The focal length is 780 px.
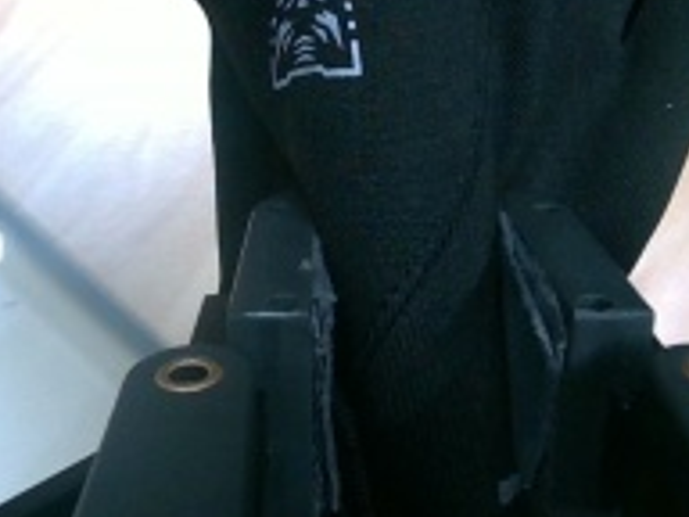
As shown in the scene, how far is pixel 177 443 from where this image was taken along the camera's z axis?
0.066 meters

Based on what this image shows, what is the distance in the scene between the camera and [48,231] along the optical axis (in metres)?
0.256

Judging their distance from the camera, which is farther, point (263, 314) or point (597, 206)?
point (597, 206)

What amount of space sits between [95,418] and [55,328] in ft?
0.103

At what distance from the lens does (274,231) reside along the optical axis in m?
0.099

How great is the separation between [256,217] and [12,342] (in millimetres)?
172

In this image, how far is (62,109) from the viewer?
0.268 metres

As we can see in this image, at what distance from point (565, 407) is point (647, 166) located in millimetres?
44

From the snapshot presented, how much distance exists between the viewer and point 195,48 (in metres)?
0.282

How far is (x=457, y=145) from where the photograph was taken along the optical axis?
0.096 metres

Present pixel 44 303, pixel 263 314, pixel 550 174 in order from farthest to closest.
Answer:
pixel 44 303, pixel 550 174, pixel 263 314

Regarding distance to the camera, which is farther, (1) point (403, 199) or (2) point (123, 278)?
(2) point (123, 278)

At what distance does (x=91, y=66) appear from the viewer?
27.4cm

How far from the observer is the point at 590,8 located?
4.08 inches

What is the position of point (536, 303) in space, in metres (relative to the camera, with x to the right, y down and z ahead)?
(0.022, 0.005, 0.089)

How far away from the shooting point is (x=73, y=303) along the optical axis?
251 millimetres

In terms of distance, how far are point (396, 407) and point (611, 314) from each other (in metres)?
0.030

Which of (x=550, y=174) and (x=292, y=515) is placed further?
(x=550, y=174)

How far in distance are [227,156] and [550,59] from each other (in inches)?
1.93

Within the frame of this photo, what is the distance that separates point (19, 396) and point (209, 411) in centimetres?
19.3

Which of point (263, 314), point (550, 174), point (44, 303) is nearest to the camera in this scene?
point (263, 314)

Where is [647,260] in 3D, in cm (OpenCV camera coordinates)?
(11.2, 0.1, 28.6)

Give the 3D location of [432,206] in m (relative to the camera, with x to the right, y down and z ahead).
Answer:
(0.011, -0.006, 0.096)
